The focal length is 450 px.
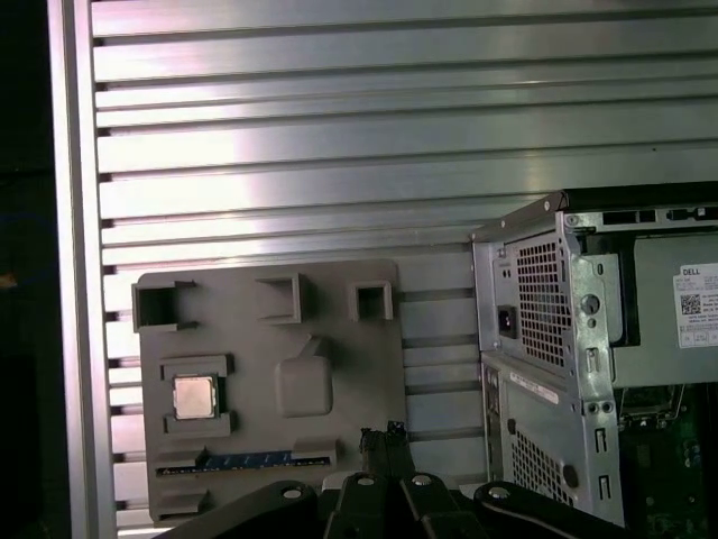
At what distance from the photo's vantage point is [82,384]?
0.377 metres

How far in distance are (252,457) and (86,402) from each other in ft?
0.503

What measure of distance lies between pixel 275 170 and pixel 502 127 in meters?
0.203

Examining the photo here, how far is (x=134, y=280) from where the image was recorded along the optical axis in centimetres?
37.9

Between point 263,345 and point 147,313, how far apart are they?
9.3 cm

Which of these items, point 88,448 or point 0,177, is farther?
point 0,177

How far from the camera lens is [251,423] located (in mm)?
369

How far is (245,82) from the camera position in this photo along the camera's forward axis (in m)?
0.387

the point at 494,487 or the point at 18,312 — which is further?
the point at 18,312

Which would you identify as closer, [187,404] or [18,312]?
[187,404]

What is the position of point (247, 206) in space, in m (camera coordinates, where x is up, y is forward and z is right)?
(0.060, 0.383, -0.097)

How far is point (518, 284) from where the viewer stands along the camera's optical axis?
31.7 cm

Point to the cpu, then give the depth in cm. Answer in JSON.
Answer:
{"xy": [195, 396], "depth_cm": 35.6}

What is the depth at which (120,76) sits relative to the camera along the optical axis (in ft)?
1.261

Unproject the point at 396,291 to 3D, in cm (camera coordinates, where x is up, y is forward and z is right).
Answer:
(-1.4, 38.1, 3.2)

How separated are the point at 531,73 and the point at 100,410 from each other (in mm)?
476

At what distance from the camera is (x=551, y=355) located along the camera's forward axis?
271 mm

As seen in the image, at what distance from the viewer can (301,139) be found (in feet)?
1.266
